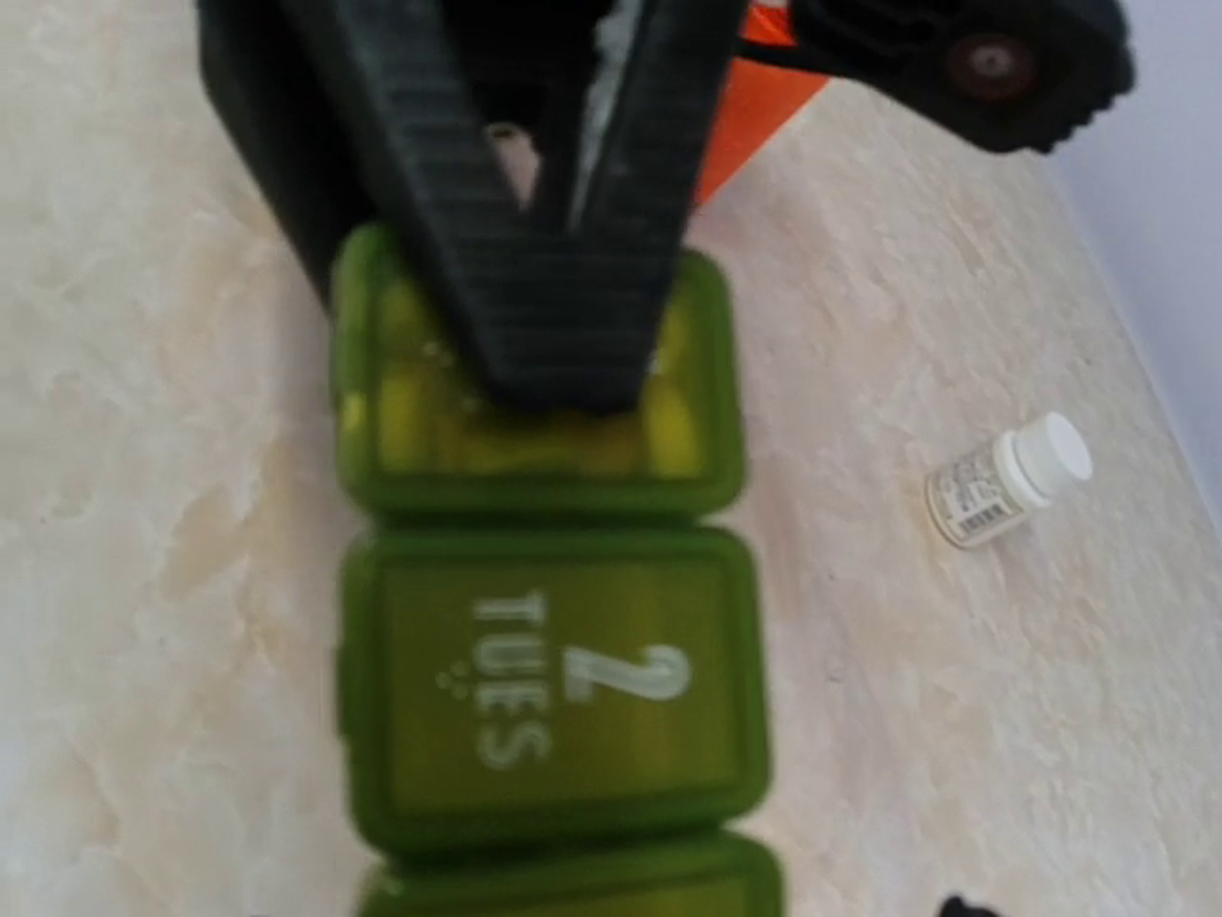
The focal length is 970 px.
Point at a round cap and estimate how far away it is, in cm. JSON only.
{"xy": [1051, 447], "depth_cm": 33.3}
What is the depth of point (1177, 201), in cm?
61.4
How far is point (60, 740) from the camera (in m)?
0.17
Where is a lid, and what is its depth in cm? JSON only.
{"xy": [548, 686], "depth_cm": 8.3}
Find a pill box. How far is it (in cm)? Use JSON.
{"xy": [426, 447], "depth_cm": 8.4}
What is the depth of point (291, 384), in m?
0.24
